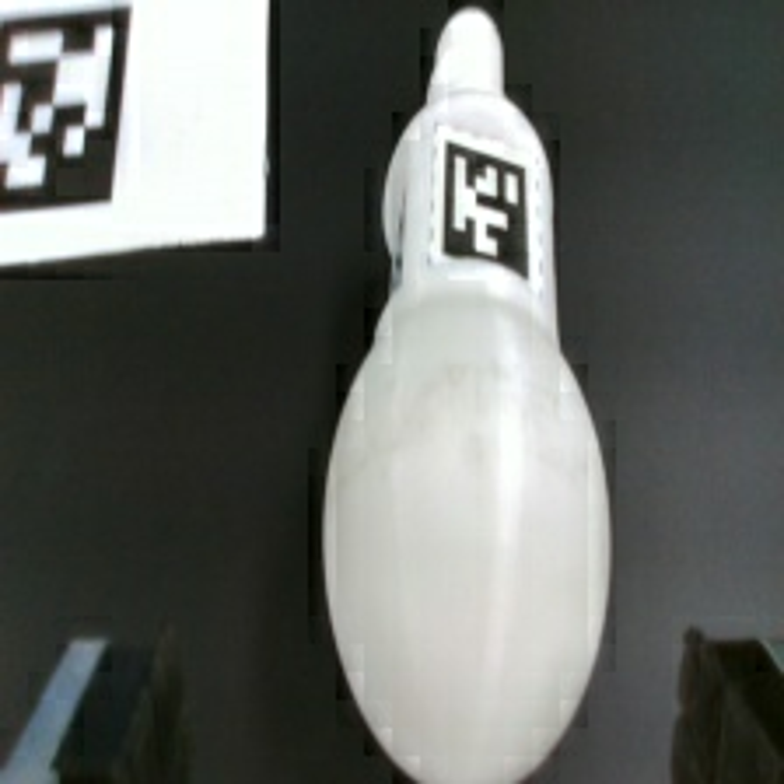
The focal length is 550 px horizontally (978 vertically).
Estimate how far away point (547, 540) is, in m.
0.095
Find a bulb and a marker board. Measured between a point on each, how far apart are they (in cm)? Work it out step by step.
Bulb: pixel (456, 491), depth ≈ 9.4 cm
Marker board: pixel (124, 124), depth ≈ 18.8 cm
Offset across the image ≈ 11.9 cm
Depth offset = 18.8 - 9.4 = 9.4 cm
Straight-line distance = sqrt(offset across the image^2 + depth offset^2) = sqrt(11.9^2 + 9.4^2) = 15.2 cm
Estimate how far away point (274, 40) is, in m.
0.196
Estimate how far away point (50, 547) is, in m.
0.153
